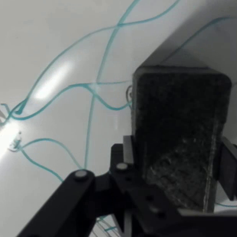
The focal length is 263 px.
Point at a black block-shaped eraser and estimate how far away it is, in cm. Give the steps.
Pixel: (181, 108)
Opposite edges: (131, 129), (220, 141)
Size in pixels = √((220 - 131)² + (141 - 129)²) = 90 px
Physical size ≈ 4.9 cm
Distance = focal length · physical size / size in pixels = 263 · 4.9 / 90 = 14.3 cm
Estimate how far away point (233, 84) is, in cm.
16.2
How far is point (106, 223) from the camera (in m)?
0.214
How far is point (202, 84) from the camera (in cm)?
13.4
